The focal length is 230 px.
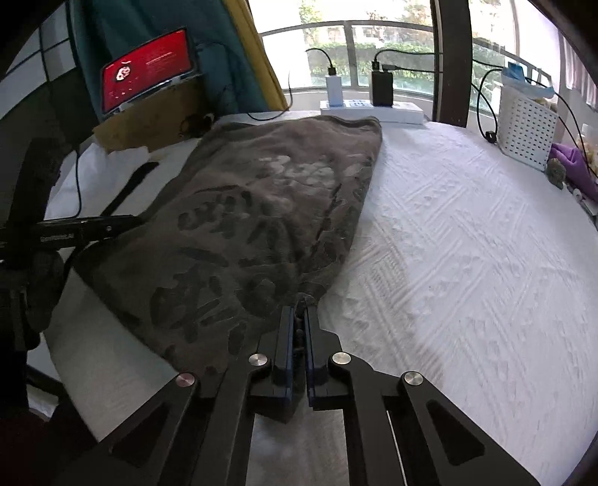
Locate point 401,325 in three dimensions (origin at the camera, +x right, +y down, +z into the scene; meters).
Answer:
(0.062, 0.041, 0.123)

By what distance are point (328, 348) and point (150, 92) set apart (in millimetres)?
558

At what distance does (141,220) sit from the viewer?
19.5 cm

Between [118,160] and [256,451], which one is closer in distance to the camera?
[256,451]

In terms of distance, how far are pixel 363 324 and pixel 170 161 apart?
40.5cm

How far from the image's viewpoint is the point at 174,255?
0.490 ft

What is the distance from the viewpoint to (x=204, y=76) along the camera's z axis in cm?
39.2

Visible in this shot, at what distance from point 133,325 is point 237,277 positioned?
89 mm

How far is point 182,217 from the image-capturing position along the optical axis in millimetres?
171

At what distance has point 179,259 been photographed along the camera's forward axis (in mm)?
147

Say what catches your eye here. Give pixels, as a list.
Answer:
- red screen [148, 69]
- white basket [528, 129]

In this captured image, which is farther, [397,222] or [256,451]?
[397,222]

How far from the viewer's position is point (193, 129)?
396 mm

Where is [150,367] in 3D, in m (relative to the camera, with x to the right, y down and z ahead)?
(-0.104, 0.079, 0.124)

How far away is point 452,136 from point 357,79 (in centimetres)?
164.1

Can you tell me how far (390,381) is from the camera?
0.214 feet

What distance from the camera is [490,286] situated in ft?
0.398
